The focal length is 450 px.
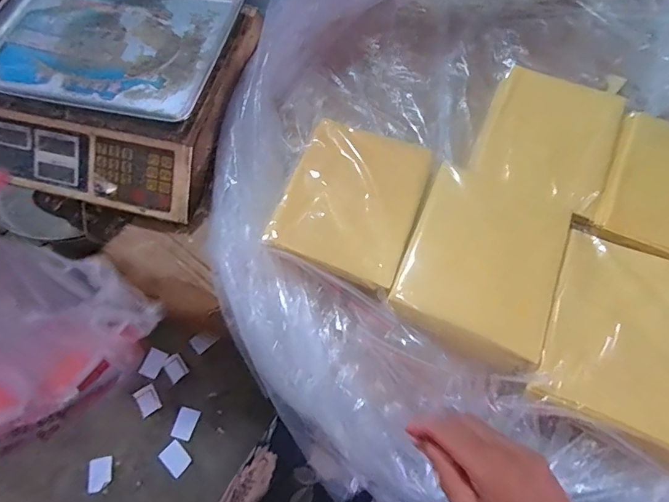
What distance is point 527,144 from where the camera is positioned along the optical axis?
0.575 meters

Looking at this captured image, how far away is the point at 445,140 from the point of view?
0.619 metres

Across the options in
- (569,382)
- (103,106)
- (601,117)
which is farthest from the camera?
(601,117)

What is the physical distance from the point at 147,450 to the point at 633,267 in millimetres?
859

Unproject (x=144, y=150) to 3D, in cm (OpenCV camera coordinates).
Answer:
(-22.8, -12.3, 52.4)

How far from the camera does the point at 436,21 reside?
0.691m

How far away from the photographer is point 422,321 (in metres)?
0.485

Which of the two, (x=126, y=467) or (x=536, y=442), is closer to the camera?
(x=536, y=442)

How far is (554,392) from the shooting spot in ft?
1.491

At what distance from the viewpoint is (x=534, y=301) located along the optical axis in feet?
1.609

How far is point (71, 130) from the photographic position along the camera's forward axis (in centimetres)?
54.8

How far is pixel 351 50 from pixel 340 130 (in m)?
0.181

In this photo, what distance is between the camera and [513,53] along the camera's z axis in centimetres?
67.8

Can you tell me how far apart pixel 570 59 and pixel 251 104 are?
49.5 centimetres

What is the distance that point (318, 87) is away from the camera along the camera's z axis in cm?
65.0

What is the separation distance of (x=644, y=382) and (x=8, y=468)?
40.05 inches

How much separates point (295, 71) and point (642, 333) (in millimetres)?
531

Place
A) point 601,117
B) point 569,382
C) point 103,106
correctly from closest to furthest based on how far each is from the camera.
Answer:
point 569,382 → point 103,106 → point 601,117

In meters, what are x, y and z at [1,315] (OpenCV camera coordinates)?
(-0.269, 0.050, 0.362)

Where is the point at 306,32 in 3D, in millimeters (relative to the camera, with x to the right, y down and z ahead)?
(-42, -328, 642)

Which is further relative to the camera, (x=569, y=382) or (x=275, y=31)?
(x=275, y=31)

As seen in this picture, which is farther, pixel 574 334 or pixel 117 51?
pixel 117 51

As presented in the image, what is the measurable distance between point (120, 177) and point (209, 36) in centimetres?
21.4
